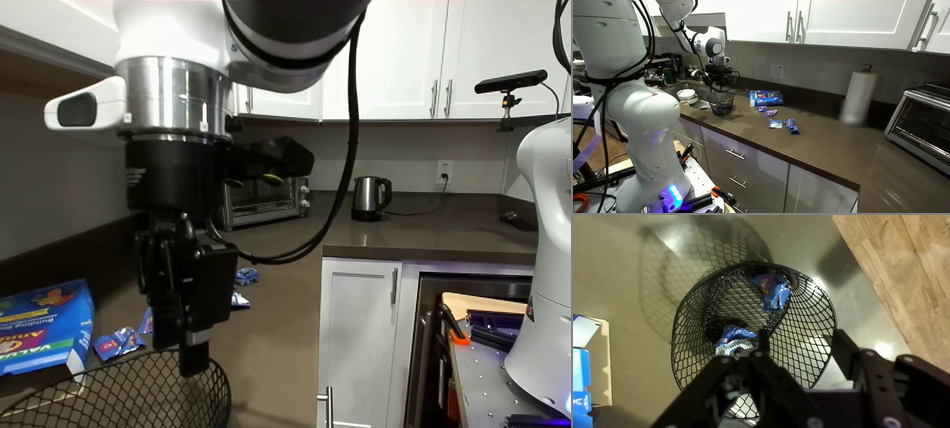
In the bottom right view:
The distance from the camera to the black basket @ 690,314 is 29.3 cm.
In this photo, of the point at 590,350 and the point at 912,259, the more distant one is the point at 912,259.
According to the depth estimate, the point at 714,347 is 33.7 cm from the camera.
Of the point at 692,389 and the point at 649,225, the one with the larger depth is the point at 649,225.
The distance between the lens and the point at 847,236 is 106.8 cm.
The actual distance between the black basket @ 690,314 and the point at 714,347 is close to 7.0 cm.
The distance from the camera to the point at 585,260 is 26.3 cm.
